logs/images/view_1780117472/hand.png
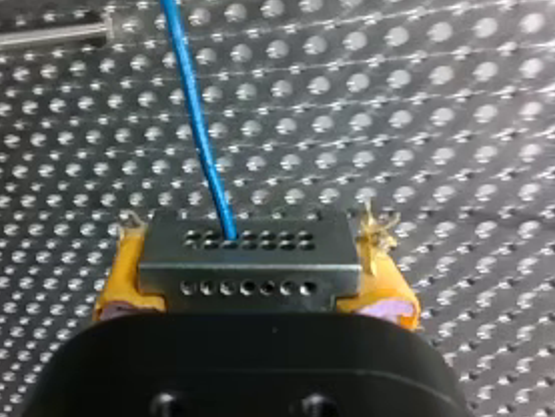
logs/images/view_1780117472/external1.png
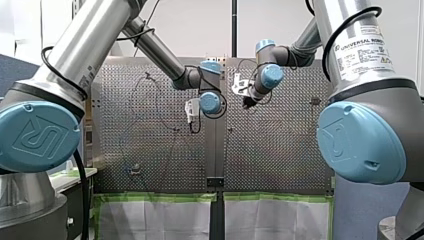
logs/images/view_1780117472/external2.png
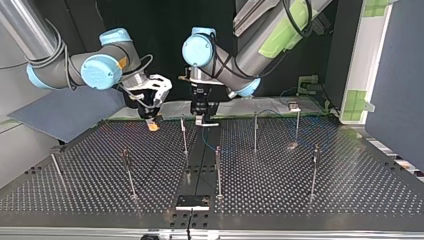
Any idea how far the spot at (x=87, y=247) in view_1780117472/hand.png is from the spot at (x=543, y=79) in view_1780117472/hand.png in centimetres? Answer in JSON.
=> {"result_cm": 30.4}
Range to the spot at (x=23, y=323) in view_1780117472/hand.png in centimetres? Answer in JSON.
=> {"result_cm": 46.1}
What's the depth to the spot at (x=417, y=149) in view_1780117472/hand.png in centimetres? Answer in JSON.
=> {"result_cm": 33.9}
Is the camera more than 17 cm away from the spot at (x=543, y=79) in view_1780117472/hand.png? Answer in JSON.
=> {"result": true}
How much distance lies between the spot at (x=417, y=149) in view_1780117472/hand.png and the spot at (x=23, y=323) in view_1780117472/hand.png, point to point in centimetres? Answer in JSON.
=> {"result_cm": 32.6}
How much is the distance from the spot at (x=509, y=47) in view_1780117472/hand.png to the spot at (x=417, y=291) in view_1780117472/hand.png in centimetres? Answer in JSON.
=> {"result_cm": 14.5}
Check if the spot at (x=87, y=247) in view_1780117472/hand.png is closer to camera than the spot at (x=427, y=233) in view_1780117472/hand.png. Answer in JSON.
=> {"result": false}
